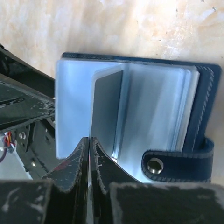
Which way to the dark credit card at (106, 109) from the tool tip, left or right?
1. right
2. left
1
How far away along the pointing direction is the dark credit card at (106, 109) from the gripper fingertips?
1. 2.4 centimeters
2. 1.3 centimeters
1
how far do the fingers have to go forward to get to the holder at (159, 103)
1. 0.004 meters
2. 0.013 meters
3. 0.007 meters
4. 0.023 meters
4
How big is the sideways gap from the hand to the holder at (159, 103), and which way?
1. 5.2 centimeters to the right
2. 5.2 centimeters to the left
1
